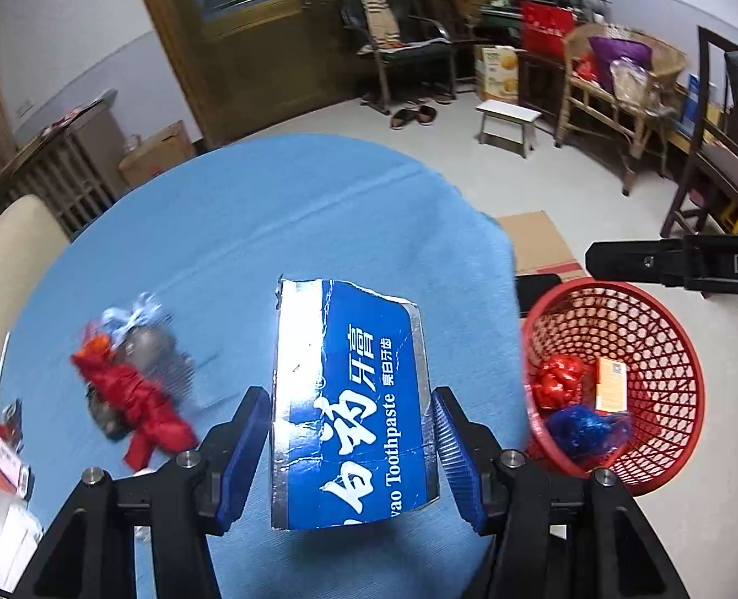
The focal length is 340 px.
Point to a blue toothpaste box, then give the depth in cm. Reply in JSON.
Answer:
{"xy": [350, 402], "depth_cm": 10.3}

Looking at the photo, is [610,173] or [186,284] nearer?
[186,284]

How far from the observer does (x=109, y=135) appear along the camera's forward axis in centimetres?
160.4

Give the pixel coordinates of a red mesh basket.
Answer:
(666,359)

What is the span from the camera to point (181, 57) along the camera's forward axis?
1.67 metres

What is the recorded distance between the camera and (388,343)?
0.396 ft

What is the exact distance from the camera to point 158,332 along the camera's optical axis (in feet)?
0.87

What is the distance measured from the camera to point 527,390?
22.4 centimetres

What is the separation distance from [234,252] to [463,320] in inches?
10.66

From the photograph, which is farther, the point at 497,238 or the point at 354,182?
the point at 354,182

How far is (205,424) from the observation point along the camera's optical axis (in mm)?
243

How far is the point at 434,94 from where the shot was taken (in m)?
2.23

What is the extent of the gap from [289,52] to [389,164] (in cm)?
239.5

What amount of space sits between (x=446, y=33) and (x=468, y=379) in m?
2.46

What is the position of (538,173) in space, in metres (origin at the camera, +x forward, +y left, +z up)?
(1.425, -0.834, 0.617)

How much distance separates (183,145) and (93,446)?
2273 mm

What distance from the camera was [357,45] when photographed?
204.9 cm

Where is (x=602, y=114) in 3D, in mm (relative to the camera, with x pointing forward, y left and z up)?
(1143, -1129, 879)

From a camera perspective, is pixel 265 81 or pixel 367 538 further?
pixel 265 81

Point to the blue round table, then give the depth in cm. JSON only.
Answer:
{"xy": [248, 237], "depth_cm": 39.0}
